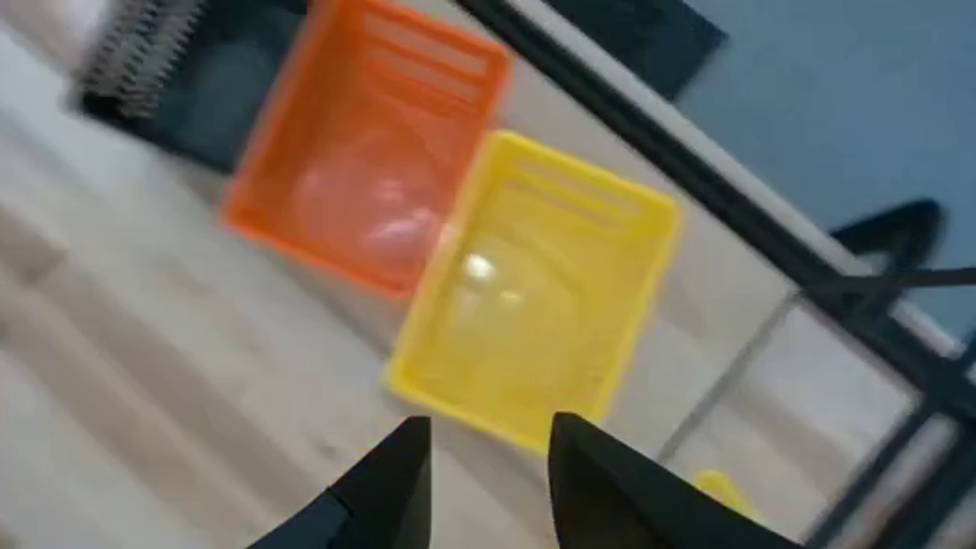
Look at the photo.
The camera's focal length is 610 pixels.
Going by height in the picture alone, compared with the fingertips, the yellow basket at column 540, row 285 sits higher.
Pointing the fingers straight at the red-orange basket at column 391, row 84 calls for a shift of 38 mm left and 72 mm up.
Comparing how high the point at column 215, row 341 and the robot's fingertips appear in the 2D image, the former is higher.
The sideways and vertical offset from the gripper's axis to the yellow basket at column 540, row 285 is 56 mm right and 47 mm down.
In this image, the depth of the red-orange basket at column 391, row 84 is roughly 384 mm.
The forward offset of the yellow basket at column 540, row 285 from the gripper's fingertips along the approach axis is 271 mm.
